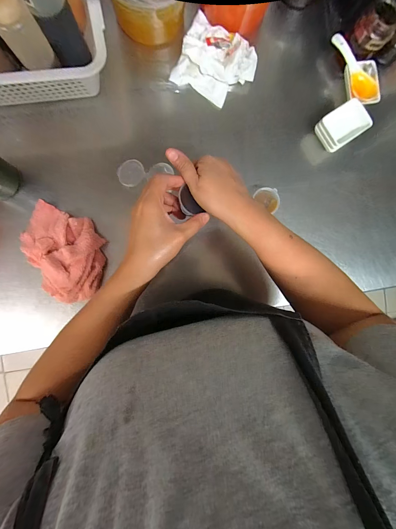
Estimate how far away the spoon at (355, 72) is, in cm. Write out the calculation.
Opposite edges: (340, 34), (364, 104)
Actual span across the view ≈ 14.0 cm
Span in pixels = √((364 − 340)² + (104 − 34)²) = 74 px
Focal length ≈ 240 px
Distance from the camera = focal length × actual span / span in pixels = 240 × 14.0 / 74 = 45.4 cm
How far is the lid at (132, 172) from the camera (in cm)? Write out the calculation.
Opposite edges: (116, 173), (145, 173)
Actual span across the view ≈ 5.3 cm
Span in pixels = 145 − 116 = 29 px
Distance from the camera = focal length × actual span / span in pixels = 240 × 5.3 / 29 = 43.9 cm
